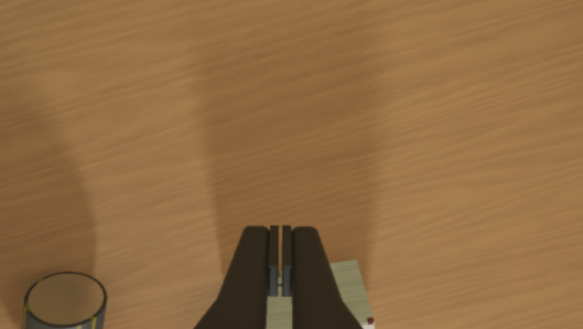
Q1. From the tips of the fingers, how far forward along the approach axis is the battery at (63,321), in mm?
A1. 53 mm

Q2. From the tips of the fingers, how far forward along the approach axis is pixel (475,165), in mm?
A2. 93 mm

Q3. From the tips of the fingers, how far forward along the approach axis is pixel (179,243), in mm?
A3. 85 mm

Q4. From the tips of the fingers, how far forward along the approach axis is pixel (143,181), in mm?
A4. 84 mm

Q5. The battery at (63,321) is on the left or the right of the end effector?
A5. left

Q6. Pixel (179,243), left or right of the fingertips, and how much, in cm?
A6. left: 4.5 cm

